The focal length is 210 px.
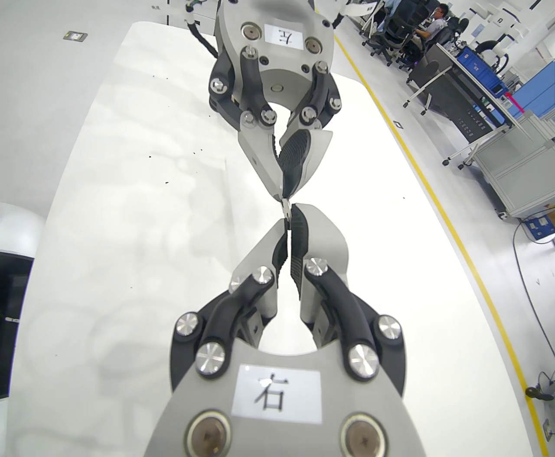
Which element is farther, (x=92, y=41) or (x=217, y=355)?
(x=92, y=41)

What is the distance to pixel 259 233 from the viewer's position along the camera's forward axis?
26.0 centimetres

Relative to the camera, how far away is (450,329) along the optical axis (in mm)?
283

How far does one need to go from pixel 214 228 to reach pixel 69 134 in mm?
1136

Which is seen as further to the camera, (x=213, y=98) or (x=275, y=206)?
(x=275, y=206)

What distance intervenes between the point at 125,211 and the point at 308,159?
0.212 meters

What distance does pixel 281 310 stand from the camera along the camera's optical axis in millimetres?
223

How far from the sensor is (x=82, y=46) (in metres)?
1.115

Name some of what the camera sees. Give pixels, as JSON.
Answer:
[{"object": "key", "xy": [285, 204]}]

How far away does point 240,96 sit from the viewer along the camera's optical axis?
11.9 cm

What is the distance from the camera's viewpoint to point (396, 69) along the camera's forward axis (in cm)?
363.6

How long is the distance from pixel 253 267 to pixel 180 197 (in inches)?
7.77

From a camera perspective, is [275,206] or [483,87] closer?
[275,206]

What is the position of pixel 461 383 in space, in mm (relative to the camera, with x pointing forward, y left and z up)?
(246, -249, -226)

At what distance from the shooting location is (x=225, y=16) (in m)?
0.108

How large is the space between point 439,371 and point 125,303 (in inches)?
14.85

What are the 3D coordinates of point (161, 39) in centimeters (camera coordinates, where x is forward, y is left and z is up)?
(38.6, 23.5, 35.7)

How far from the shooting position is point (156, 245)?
215 millimetres
